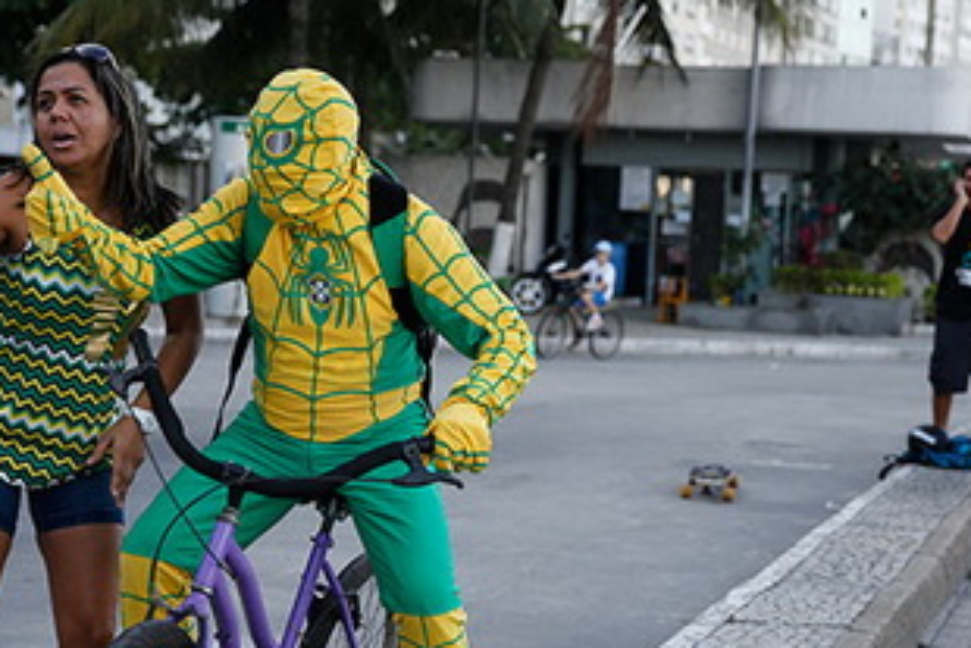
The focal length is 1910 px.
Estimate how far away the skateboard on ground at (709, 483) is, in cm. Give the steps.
Opposite edges: (683, 482), (739, 487)
True span ≈ 33.5 cm
Span in the image = √((739 - 683)² + (487 - 482)²) = 56 px
Distance from the camera = focal length · true span / span in the image = 1910 · 33.5 / 56 = 1142.6 cm
